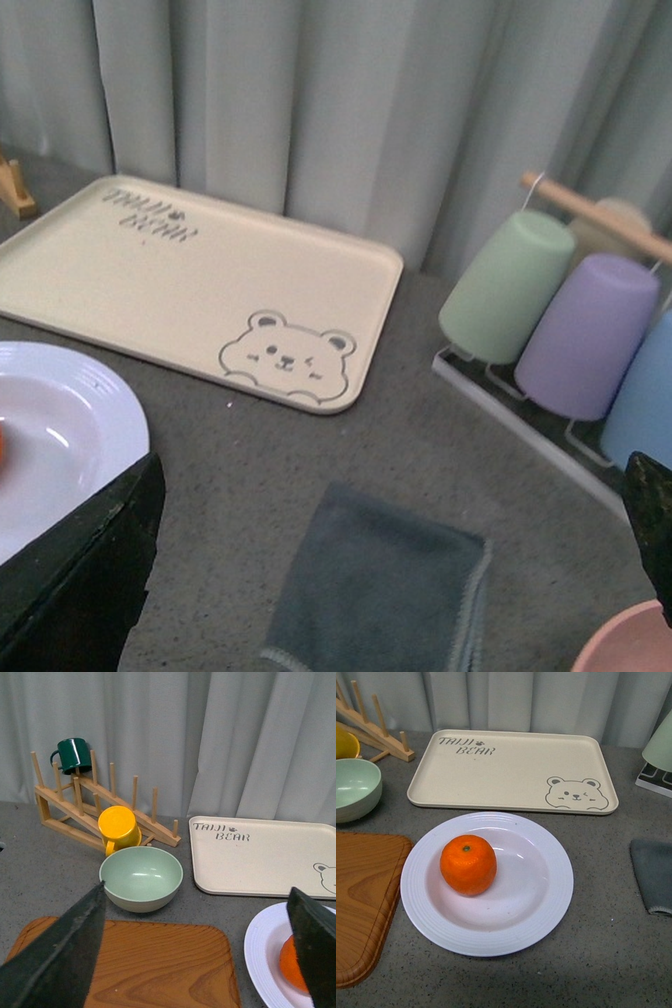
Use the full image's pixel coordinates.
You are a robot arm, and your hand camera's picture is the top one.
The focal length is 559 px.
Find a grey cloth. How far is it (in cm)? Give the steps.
Pixel: (373, 590)
Endpoints: (289, 569), (482, 633)
Apparent size = √((482 - 289)² + (633 - 569)²) = 203 px
Real size ≈ 12.3 cm
Depth = focal length · real size / apparent size = 559 · 12.3 / 203 = 33.9 cm
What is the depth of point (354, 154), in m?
0.59
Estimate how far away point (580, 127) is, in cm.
54.2
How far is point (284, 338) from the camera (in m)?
0.52
